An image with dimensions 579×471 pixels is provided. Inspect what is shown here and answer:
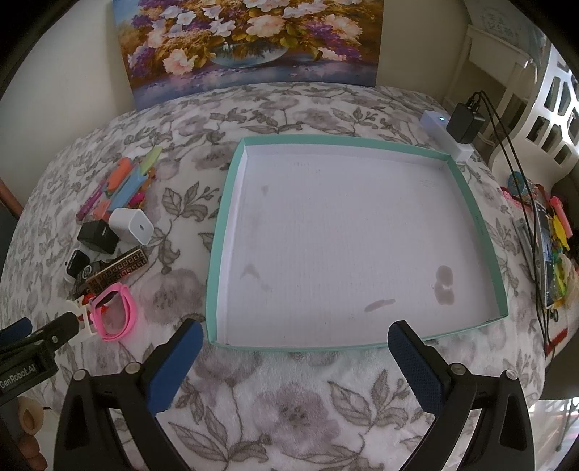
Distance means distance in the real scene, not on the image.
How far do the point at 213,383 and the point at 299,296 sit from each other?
10.9 cm

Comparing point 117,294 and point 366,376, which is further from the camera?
point 117,294

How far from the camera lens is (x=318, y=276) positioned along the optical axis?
19.7 cm

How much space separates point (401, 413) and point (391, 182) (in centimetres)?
25.2

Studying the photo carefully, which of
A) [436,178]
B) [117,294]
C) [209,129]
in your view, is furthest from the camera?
[209,129]

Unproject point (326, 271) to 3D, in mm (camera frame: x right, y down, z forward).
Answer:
(30, 15, 199)

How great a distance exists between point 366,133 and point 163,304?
13.77 inches

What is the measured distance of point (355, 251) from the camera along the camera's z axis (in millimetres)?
207

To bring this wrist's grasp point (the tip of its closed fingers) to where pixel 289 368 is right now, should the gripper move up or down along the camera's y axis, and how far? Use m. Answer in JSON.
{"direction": "down", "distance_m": 0.056}

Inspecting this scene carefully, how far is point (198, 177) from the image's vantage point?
0.255m

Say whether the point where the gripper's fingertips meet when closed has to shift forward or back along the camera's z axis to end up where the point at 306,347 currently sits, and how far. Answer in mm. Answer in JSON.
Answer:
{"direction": "forward", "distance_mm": 29}

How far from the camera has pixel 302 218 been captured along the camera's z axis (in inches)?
8.78

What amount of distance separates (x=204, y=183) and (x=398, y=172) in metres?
0.248

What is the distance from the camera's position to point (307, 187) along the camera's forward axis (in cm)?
24.0

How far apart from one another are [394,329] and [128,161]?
40.0 centimetres

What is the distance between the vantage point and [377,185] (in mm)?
243

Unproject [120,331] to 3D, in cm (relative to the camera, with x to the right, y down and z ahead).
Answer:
(-17.2, 7.6, 16.3)

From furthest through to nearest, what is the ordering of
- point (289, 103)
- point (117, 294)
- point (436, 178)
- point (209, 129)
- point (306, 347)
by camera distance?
point (289, 103), point (209, 129), point (436, 178), point (117, 294), point (306, 347)

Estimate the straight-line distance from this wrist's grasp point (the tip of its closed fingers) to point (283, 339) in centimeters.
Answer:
5.8

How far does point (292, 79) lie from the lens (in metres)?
0.375

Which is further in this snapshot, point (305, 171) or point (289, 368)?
point (305, 171)

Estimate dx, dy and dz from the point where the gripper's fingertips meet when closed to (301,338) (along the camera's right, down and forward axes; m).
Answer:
(0.006, 0.032, 0.047)

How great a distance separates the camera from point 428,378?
0.206 feet

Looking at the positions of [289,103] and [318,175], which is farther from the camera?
[289,103]

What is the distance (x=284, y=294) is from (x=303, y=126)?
0.248 meters

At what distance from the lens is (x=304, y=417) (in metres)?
0.148

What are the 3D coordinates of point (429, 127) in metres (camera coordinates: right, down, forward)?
(0.252, -0.236, 0.304)
